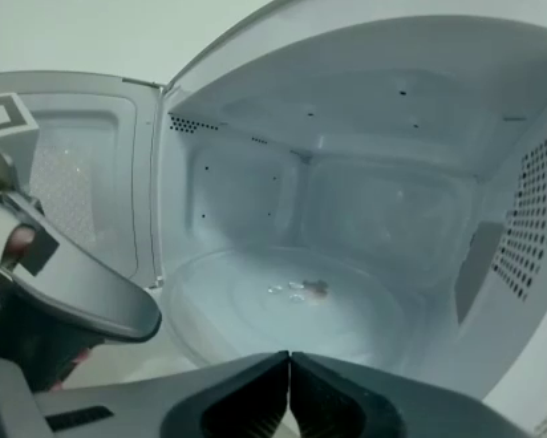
Q1. Which is more close to camera, the spot at pixel [173, 360] or the spot at pixel [240, 239]?
A1. the spot at pixel [173, 360]

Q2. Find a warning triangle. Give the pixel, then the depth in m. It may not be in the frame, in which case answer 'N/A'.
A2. N/A

Q3. From where the camera is, is the spot at pixel [195, 380] the more distant one compared to the spot at pixel [136, 353]? Answer yes or no.
A3. no

